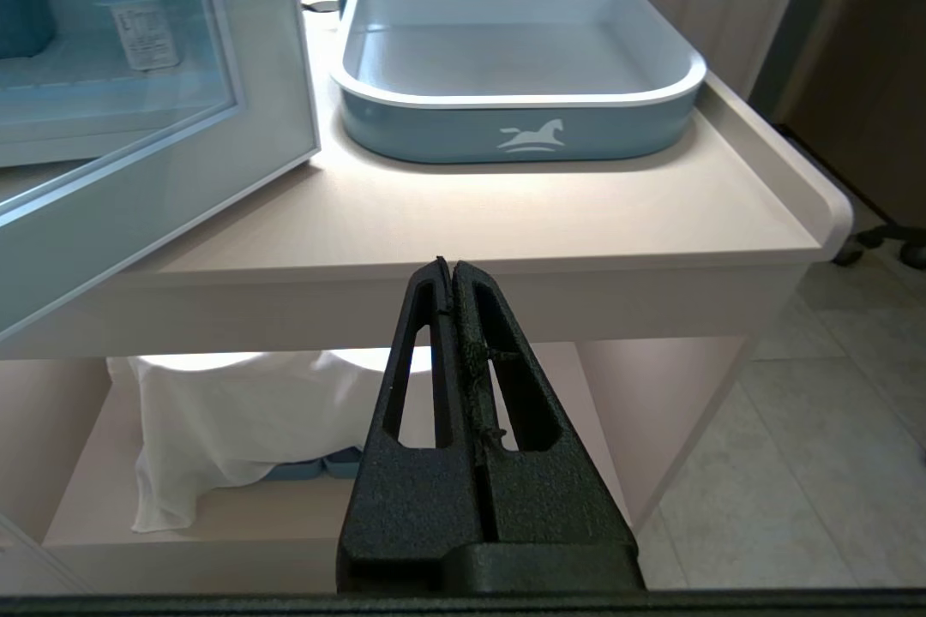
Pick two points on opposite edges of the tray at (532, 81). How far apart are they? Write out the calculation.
Actual size ≈ 31.4 cm
Opposite edges: (336, 81), (702, 81)
Apparent size = 702 - 336 = 366 px
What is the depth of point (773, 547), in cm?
113.5
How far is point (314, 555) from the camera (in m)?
0.794
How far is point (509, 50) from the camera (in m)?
0.664
